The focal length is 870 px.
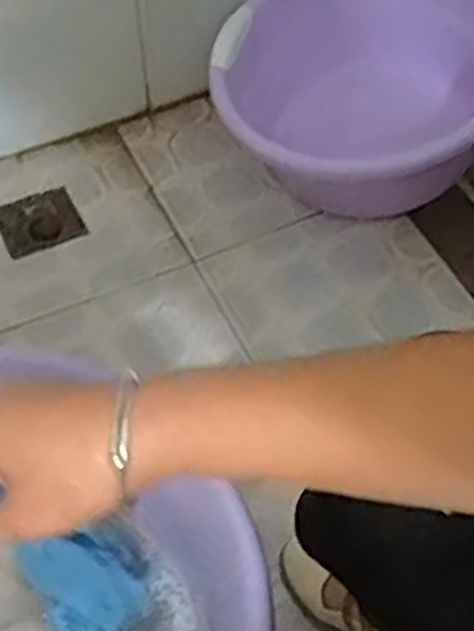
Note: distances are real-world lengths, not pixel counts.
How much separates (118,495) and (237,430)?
0.058 meters

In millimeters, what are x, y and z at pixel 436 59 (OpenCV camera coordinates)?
(277, -356, 1196)

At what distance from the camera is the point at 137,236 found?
1.199 meters

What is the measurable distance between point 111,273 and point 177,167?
200 millimetres

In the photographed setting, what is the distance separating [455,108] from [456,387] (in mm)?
958

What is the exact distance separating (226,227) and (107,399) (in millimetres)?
823

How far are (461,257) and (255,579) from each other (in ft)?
2.446

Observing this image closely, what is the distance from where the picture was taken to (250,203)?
3.951 ft

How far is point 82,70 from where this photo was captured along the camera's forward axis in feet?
4.063

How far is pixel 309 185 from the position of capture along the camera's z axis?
1185mm

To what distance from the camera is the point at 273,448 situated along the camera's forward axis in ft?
1.199

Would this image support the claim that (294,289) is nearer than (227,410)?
No

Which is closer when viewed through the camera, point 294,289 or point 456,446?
point 456,446

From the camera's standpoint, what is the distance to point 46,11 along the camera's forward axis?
116.0cm

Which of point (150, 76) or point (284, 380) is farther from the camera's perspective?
point (150, 76)

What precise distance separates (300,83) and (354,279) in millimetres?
365

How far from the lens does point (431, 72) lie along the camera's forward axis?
47.75 inches

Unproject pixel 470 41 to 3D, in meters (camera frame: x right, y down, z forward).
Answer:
(0.312, -0.366, 1.145)

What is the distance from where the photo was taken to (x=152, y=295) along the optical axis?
1.135m

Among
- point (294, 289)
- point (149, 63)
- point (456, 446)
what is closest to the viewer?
point (456, 446)

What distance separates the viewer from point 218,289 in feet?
3.707

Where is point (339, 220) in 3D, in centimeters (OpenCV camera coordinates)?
(14.2, -13.1, 119.2)

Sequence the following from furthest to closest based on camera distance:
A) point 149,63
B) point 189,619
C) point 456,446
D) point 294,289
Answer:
point 149,63 → point 294,289 → point 189,619 → point 456,446
